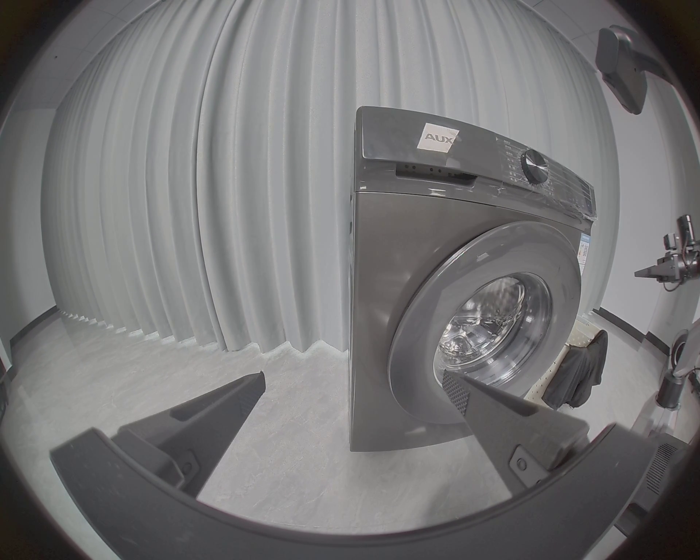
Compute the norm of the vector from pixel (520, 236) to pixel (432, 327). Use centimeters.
About 20.9 centimeters
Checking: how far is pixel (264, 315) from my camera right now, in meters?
About 0.896 meters
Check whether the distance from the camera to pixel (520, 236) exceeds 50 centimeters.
No
